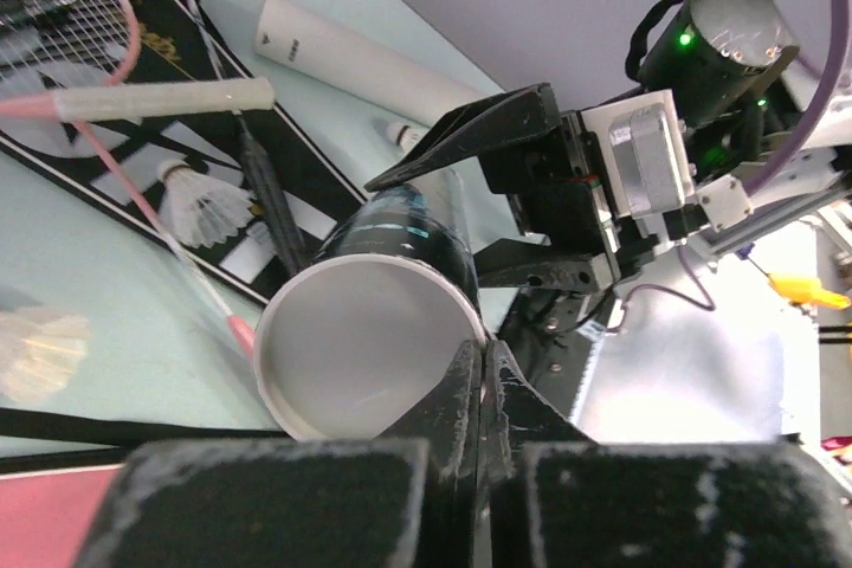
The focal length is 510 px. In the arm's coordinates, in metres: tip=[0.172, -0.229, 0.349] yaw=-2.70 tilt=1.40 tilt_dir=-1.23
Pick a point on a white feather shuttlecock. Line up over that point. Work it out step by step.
White feather shuttlecock: pixel (37, 336)
Going straight down, the gripper lands at: (275, 478)
Error right in the image: about -0.179 m
Error up in the image: about 0.082 m
Image right, in the arm's axes = (cos(yaw), sin(yaw)) = (cos(-2.70), sin(-2.70)) = (-0.904, -0.427)
Image up, in the arm's axes = (-sin(yaw), cos(yaw)) = (0.427, -0.904)
Move = error right * image right + error up * image up = -0.179 * (-0.904, -0.427) + 0.082 * (0.427, -0.904) = (0.197, 0.002) m
New position = tip + move = (0.172, -0.229) + (0.197, 0.002) = (0.369, -0.227) m
Length of the move = sqrt(0.197^2 + 0.002^2) = 0.197 m
Lined up already (within 0.02 m)? 0.197 >= 0.02, so no
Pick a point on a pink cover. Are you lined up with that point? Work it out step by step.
Pink cover: pixel (40, 503)
Going straight down, the gripper lands at: (275, 478)
Error right in the image: about -0.142 m
Error up in the image: about -0.026 m
Image right, in the arm's axes = (cos(yaw), sin(yaw)) = (cos(-2.70), sin(-2.70)) = (-0.904, -0.427)
Image up, in the arm's axes = (-sin(yaw), cos(yaw)) = (0.427, -0.904)
Move = error right * image right + error up * image up = -0.142 * (-0.904, -0.427) + (-0.026) * (0.427, -0.904) = (0.117, 0.084) m
New position = tip + move = (0.172, -0.229) + (0.117, 0.084) = (0.289, -0.145) m
Length of the move = sqrt(0.117^2 + 0.084^2) = 0.144 m
Lined up (within 0.02 m)? 0.144 >= 0.02, so no
